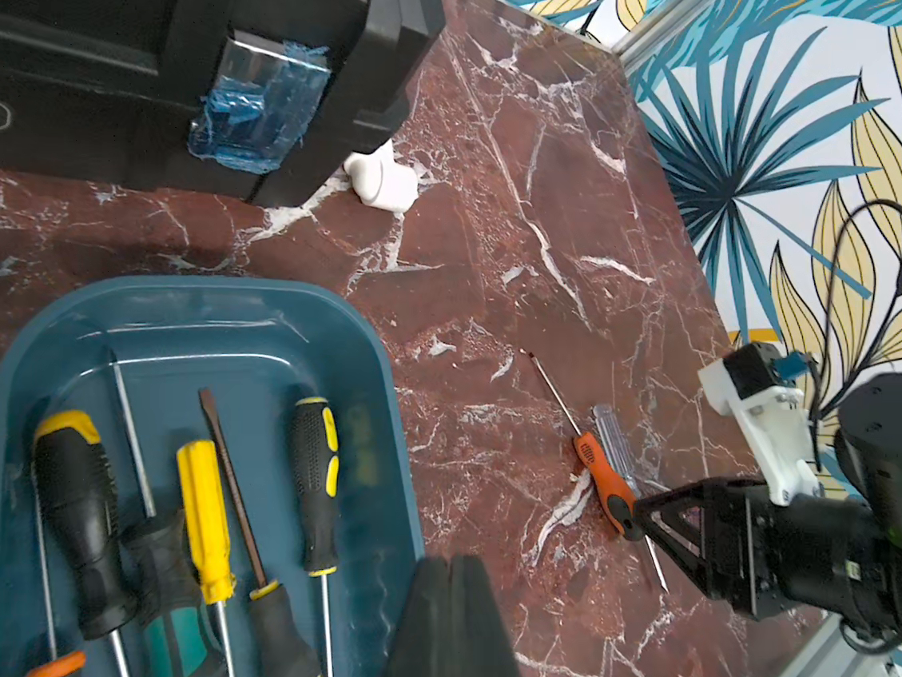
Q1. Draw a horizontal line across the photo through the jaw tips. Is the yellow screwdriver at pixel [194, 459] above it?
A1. Yes.

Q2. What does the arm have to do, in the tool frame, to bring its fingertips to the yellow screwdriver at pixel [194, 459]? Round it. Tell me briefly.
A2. Go 12 cm left, 10 cm down and 13 cm forward.

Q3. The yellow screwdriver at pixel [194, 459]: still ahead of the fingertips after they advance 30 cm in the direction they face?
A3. No

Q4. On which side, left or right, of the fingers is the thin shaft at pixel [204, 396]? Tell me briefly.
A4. It's left for the thin shaft at pixel [204, 396].

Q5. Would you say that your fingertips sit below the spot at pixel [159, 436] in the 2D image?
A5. Yes.

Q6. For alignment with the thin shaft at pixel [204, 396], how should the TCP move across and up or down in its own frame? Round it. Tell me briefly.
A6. You'd move 13 cm left and 10 cm down.

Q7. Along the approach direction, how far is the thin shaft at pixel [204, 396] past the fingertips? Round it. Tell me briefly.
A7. 16 cm forward.

